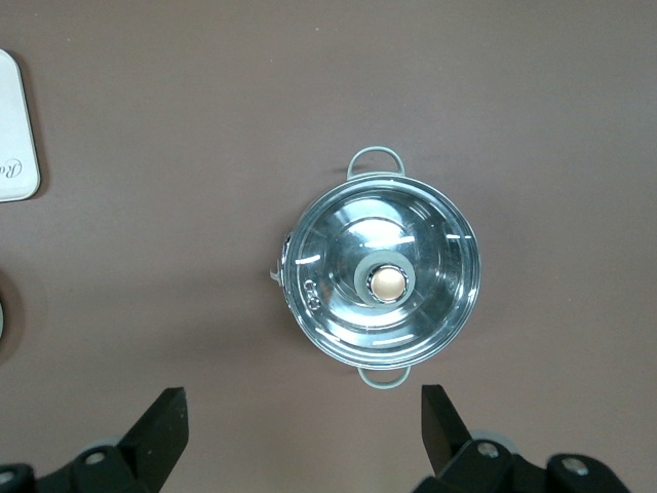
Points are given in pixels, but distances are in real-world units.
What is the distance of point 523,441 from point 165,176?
0.710m

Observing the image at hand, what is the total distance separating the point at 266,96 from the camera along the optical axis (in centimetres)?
58.6

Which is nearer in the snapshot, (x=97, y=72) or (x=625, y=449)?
(x=97, y=72)

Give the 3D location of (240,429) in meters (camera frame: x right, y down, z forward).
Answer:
(-0.147, 0.296, 0.644)

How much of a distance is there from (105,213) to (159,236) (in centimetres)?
9.1

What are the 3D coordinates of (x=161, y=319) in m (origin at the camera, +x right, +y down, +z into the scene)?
(-0.267, 0.113, 0.624)

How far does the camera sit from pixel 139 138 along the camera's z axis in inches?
23.36

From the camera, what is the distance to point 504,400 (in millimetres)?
638

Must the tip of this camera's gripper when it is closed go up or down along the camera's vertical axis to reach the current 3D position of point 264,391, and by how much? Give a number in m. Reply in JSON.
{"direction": "down", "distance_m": 0.171}

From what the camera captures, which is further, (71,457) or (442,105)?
(71,457)

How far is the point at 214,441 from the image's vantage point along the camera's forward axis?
646 mm

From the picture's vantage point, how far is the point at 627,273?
0.614 m

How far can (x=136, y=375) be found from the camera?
63.4 cm

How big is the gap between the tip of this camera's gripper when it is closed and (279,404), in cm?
51.8

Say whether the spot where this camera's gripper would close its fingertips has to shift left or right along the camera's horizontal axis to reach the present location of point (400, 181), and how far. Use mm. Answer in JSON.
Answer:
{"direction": "right", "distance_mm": 100}

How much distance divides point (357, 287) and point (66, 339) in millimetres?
493

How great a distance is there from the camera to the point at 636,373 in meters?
0.632

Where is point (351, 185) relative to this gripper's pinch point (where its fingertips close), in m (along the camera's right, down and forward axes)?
(0.037, -0.140, 0.344)

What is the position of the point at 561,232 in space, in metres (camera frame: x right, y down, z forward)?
(0.354, -0.024, 0.607)

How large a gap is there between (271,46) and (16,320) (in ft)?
1.914

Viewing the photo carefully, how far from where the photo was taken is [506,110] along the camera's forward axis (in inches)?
23.11

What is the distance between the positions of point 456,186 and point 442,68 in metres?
0.174

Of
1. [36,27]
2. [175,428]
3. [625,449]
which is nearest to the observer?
[175,428]

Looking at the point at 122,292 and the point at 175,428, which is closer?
the point at 175,428

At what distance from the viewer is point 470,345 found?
628mm

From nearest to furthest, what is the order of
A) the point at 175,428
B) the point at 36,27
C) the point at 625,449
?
the point at 175,428 → the point at 36,27 → the point at 625,449

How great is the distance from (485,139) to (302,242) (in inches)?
12.54
